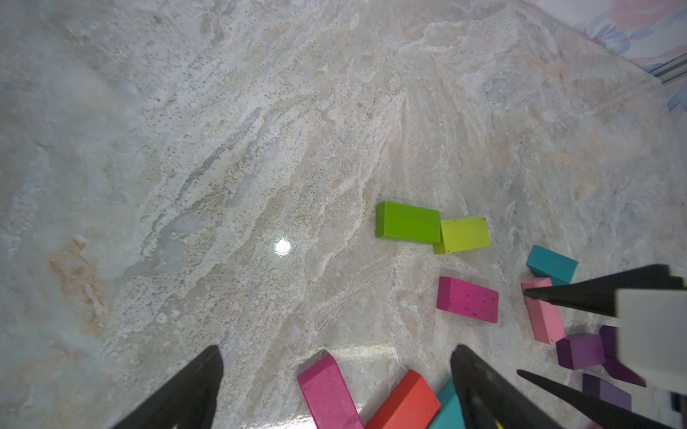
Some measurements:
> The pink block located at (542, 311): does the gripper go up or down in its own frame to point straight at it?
Down
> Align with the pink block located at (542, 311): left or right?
Right
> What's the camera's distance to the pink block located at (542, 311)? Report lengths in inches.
Approx. 10.0 inches
